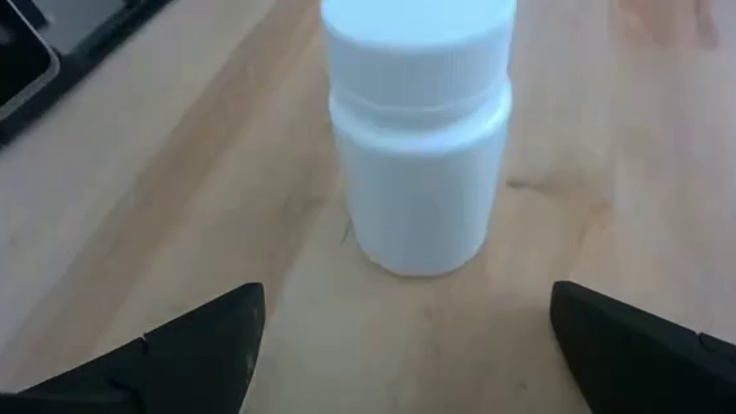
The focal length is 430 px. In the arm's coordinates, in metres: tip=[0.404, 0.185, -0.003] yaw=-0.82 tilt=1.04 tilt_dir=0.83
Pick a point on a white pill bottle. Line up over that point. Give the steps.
White pill bottle: at (416, 51)
Where the gripper would land: (421, 315)
Offset right in the picture ≈ 0.004 m
Offset up in the picture ≈ 0.010 m
Picture right, in the arm's axes = (cos(yaw), sin(yaw)) = (cos(-0.82), sin(-0.82)) = (0.682, -0.731)
Picture up, in the arm's axes = (-sin(yaw), cos(yaw)) = (0.731, 0.682)
Move = offset right × picture right + offset up × picture up = 0.004 × (0.682, -0.731) + 0.010 × (0.731, 0.682) = (0.010, 0.004) m
Target = tip + move = (0.404, 0.185) + (0.010, 0.004) = (0.414, 0.189) m
Distance to move = √(0.010² + 0.004²) = 0.011 m
Lined up before moving (within 0.02 m)? 0.011 < 0.02, so yes
